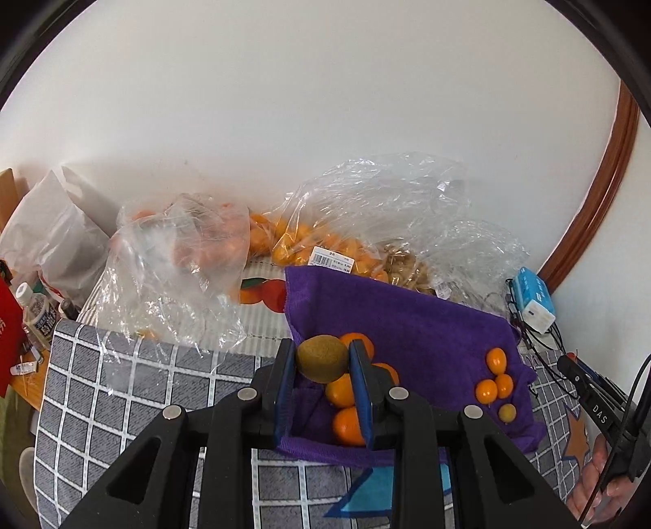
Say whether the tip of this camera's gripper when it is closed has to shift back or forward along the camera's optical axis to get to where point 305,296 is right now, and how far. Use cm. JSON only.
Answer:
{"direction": "forward", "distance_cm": 13.9}

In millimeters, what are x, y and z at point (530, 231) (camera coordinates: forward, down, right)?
(421, -117, 484)

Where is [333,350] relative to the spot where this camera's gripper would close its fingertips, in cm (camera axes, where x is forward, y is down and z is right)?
(-1.8, -0.3, 0.6)

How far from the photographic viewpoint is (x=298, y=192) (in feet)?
1.046

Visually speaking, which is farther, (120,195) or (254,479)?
(120,195)

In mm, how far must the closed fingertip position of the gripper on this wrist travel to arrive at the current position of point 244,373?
128

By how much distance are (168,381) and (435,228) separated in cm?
41.2

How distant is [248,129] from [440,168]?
0.262 metres

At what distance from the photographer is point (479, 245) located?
35.5 cm

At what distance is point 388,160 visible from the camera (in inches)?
11.34

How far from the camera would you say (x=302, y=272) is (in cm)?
29.3

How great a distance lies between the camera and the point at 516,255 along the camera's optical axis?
0.328m

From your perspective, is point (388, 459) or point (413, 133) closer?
point (388, 459)

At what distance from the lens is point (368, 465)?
17.6 cm

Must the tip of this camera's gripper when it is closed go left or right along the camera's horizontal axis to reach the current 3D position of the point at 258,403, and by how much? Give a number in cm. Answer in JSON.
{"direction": "left", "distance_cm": 2.0}

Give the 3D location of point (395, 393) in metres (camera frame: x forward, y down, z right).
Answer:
(0.075, 0.037, 0.025)

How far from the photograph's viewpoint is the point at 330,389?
212mm

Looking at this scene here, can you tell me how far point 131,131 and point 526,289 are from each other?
0.812 metres

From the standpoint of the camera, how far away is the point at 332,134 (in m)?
0.307

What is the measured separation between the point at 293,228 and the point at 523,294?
503mm

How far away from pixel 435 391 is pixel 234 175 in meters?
0.405

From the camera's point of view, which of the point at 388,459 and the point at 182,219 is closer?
the point at 388,459

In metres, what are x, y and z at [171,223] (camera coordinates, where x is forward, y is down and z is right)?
(0.241, -0.066, -0.170)

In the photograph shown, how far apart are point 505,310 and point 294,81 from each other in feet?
1.755

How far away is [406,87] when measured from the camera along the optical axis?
0.254 m

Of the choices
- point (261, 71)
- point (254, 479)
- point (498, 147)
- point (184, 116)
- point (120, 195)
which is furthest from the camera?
point (120, 195)

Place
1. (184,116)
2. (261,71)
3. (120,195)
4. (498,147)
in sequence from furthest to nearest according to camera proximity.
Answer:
(120,195) > (498,147) > (184,116) > (261,71)
